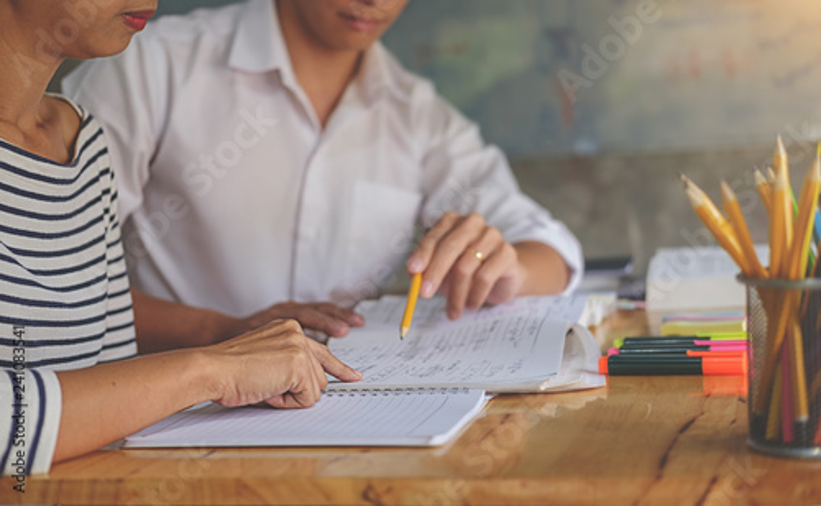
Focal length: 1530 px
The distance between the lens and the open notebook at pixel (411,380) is 1.133 metres.
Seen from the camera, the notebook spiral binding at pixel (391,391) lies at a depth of 1.117 metres.
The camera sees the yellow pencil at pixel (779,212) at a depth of 0.940 metres.
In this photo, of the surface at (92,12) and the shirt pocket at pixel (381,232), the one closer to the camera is the surface at (92,12).
